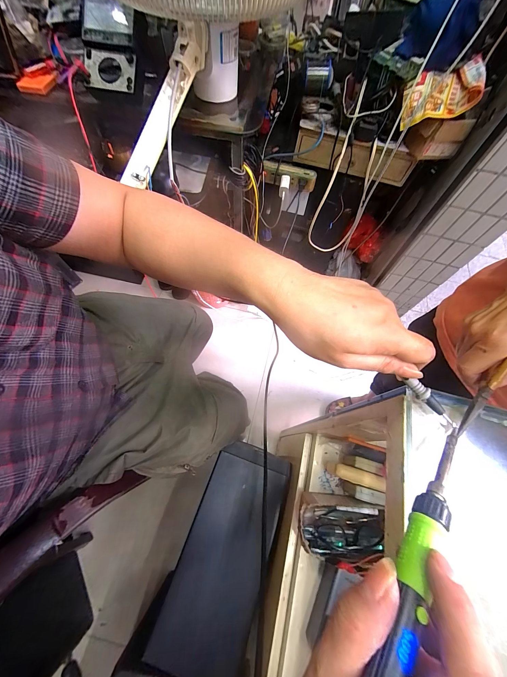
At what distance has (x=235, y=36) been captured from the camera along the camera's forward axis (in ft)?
1.65

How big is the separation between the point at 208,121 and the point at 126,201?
0.43 meters

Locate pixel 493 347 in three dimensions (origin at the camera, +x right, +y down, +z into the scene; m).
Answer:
(0.222, 0.008, 0.221)

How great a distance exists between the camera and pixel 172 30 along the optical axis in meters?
0.60

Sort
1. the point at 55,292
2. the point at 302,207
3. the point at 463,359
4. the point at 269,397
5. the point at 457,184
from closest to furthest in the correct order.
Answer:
the point at 463,359
the point at 55,292
the point at 457,184
the point at 302,207
the point at 269,397

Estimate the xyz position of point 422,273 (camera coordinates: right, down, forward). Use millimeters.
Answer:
(681, -262, 964)

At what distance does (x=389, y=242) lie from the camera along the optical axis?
3.165 ft

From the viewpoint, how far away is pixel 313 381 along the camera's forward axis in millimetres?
1173

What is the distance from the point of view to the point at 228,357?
1.23 metres

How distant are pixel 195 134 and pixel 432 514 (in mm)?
777

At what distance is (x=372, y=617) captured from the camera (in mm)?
127

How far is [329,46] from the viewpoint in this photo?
2.226 ft

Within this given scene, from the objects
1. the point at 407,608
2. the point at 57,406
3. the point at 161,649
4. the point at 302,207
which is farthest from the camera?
the point at 302,207

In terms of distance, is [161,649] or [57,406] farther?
[161,649]

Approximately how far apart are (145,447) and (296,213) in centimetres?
85.5

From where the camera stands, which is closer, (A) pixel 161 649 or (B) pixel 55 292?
(B) pixel 55 292

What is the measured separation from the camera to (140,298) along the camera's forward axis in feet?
2.17

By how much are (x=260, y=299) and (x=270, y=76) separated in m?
0.87

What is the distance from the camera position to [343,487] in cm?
51.7

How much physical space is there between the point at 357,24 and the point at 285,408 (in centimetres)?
124.5

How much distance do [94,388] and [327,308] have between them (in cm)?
36.7

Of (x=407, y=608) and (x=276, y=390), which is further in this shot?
(x=276, y=390)

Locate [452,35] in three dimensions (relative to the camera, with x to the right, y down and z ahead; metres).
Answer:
(0.430, -0.653, 0.503)
